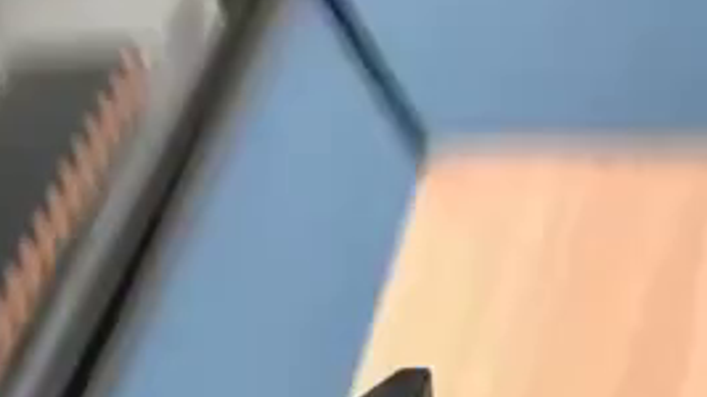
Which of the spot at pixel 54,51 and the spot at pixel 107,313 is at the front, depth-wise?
the spot at pixel 107,313
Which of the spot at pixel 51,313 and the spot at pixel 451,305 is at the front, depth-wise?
the spot at pixel 451,305
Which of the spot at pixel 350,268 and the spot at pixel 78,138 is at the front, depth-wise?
the spot at pixel 350,268
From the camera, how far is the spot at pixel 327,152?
47.3 centimetres
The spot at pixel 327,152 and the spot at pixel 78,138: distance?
170.8 centimetres
